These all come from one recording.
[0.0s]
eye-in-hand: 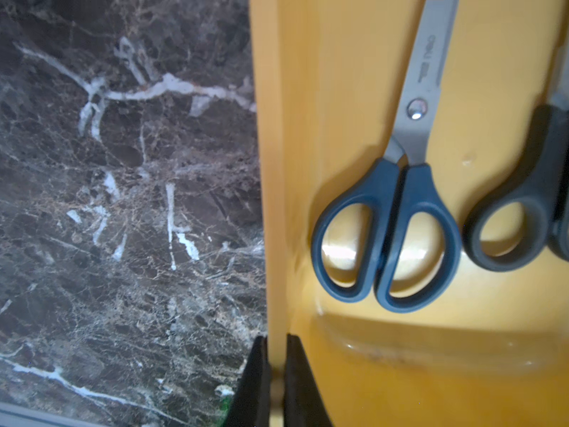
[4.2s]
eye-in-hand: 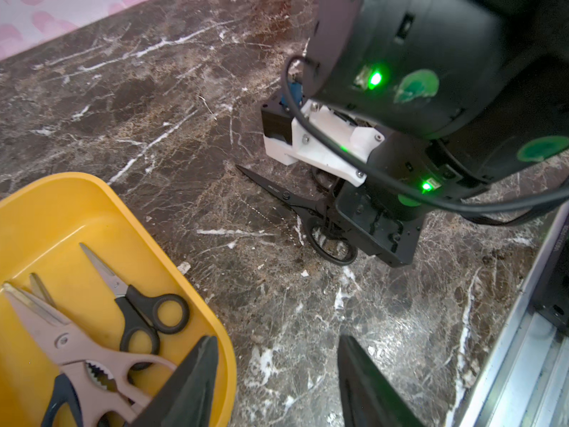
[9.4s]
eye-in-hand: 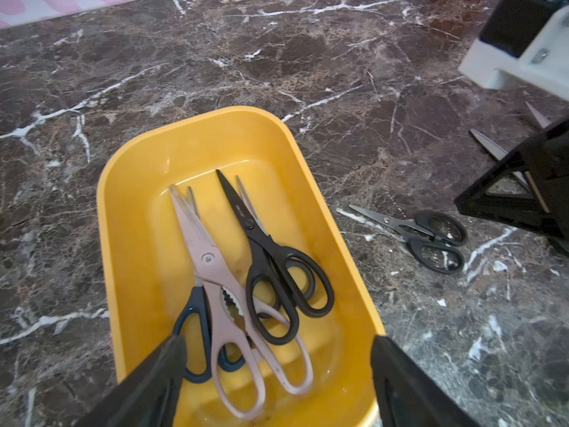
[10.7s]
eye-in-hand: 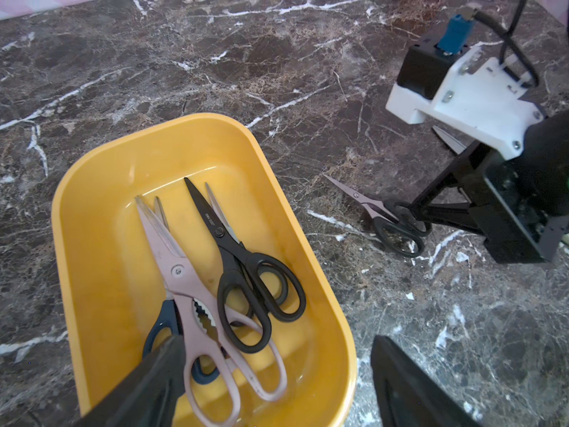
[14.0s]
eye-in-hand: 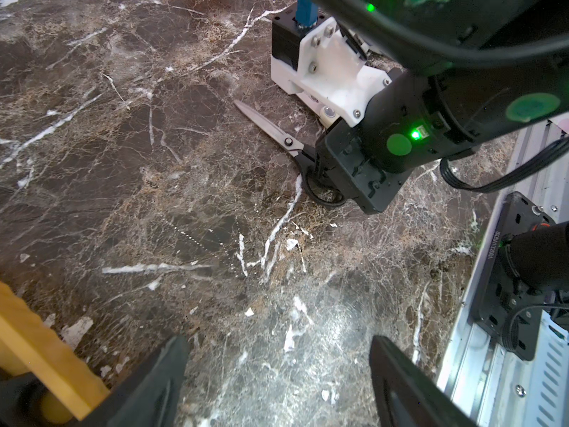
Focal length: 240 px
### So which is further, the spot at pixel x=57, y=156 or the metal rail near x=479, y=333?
It would be the metal rail near x=479, y=333.

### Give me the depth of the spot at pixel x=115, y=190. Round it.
21 cm from the camera.

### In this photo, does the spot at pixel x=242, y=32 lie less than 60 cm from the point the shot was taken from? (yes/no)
yes

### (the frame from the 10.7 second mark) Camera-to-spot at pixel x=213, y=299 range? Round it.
Its depth is about 20 cm.

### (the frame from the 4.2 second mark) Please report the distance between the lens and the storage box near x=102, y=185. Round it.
Roughly 20 cm from the viewpoint.

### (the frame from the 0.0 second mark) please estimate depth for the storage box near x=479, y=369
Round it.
15 cm, roughly.

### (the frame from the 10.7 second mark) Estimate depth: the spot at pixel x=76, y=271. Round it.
Depth: 17 cm.

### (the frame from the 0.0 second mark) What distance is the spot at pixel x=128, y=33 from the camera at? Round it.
Maybe 11 cm.

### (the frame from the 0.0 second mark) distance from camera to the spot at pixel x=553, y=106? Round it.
The camera is 10 cm from the spot at pixel x=553, y=106.

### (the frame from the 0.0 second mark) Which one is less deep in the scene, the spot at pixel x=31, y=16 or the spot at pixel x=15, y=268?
The spot at pixel x=31, y=16 is the nearer one.

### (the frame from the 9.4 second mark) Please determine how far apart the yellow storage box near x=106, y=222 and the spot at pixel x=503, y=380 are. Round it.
34 cm

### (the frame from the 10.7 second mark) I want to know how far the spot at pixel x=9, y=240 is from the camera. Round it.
22 cm or so.

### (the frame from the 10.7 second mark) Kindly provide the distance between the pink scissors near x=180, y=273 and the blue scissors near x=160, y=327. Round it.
I'd say 4 cm.

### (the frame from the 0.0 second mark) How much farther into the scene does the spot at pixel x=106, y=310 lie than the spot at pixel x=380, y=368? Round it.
3 cm, approximately.

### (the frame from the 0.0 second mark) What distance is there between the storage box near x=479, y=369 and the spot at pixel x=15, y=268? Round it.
Best guess: 33 cm.

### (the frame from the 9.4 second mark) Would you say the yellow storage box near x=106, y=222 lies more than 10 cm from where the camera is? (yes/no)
yes

